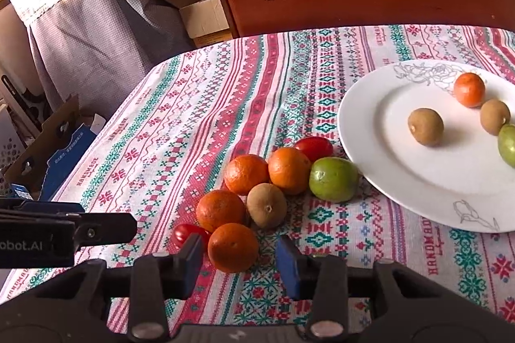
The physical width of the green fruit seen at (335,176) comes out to 31mm.
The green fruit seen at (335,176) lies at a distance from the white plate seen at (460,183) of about 90mm.
